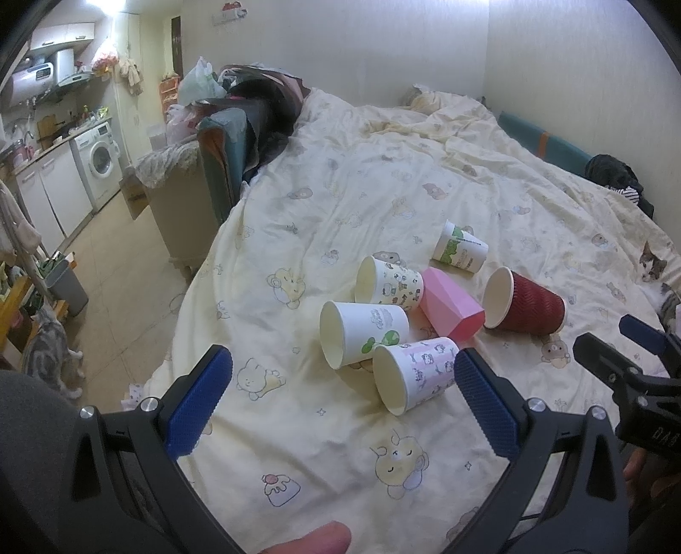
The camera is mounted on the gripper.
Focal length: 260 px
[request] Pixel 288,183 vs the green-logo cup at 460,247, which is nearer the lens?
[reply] That's the green-logo cup at 460,247.
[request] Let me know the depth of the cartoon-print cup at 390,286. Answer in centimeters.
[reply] It's 30.2 centimeters away.
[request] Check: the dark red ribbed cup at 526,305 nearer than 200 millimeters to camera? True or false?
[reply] False.
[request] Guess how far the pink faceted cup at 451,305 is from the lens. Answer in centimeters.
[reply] About 28.3 centimeters from the camera.
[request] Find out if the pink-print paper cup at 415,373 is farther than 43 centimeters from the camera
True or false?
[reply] False.
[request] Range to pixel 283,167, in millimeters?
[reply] I'd estimate 595 millimeters.
